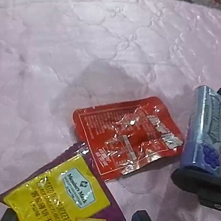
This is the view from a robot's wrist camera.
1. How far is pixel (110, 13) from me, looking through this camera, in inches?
12.3 inches.
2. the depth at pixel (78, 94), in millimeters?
204 millimeters.
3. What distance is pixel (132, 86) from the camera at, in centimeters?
22.5 centimeters.
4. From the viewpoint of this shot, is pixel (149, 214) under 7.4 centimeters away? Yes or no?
No.
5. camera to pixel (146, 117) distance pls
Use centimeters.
19.5 centimeters.
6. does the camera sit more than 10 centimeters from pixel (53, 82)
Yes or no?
Yes.
